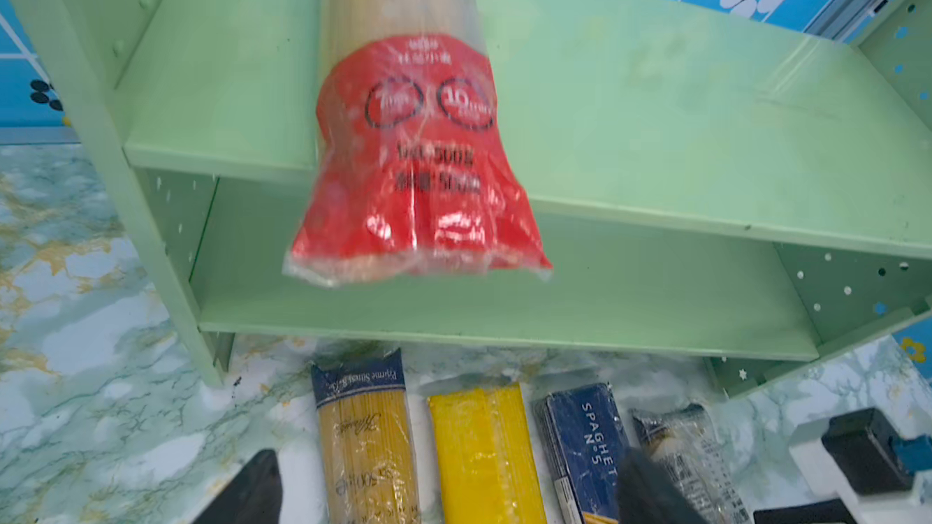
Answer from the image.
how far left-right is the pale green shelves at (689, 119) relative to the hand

About 14.3 centimetres right, I think.

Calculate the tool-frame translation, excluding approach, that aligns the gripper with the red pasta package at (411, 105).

Go 0.9 centimetres left and 4.8 centimetres up.

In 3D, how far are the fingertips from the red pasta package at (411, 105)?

It's 9.9 centimetres.

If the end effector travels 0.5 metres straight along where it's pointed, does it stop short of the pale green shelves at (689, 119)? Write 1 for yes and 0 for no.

0

